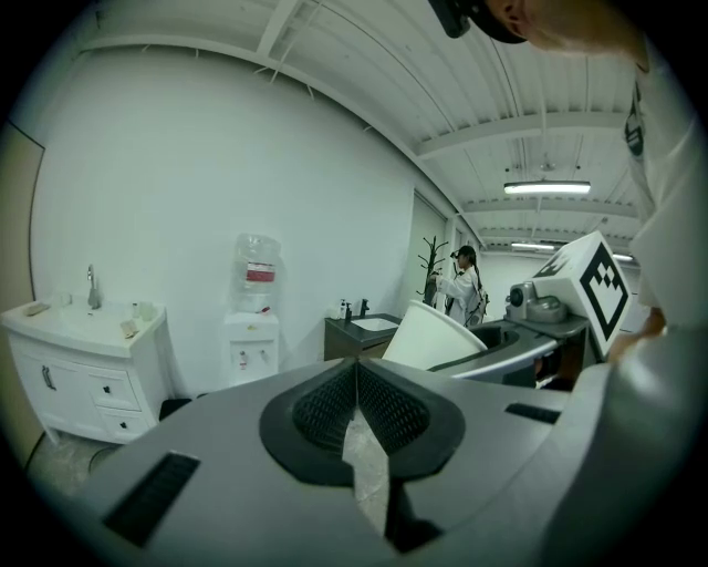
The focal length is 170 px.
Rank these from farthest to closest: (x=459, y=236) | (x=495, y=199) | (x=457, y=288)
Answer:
(x=459, y=236)
(x=495, y=199)
(x=457, y=288)

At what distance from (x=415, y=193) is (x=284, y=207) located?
1.947m

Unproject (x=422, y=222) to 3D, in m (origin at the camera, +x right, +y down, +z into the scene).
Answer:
(1.030, -0.922, 2.390)

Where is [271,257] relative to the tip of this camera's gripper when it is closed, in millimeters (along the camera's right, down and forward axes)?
(-475, -190, 763)

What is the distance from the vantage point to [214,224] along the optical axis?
809 millimetres

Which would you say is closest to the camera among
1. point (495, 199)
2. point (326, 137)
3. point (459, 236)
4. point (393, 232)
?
point (326, 137)

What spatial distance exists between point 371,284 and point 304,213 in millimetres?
915

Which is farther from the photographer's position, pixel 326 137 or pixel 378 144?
pixel 378 144

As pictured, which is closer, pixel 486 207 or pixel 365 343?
pixel 365 343

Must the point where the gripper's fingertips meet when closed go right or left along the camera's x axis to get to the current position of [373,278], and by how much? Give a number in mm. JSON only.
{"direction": "right", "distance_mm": 178}

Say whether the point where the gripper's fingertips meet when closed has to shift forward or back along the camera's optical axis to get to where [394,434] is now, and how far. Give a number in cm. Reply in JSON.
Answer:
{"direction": "back", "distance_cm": 4.5}

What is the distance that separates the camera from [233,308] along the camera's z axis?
0.807m

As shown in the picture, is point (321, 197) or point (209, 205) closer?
point (209, 205)

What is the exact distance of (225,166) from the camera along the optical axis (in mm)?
775

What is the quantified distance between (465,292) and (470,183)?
207.0cm

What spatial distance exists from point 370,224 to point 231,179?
1203 mm

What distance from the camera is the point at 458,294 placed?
145.6cm

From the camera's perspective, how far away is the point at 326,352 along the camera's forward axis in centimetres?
137.8

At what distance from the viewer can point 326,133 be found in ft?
3.825

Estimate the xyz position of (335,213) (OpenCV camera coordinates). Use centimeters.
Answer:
(-16.2, -57.6, 133.4)

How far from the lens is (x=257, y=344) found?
0.817 meters

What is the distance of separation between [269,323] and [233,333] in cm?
19.4

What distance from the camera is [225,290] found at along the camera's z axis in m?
0.897

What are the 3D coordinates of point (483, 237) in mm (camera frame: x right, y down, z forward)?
(3400, -1171, 3696)

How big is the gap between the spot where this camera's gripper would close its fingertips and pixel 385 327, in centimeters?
143.1

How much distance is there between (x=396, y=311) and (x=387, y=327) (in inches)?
22.67

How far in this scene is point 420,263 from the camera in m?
2.360
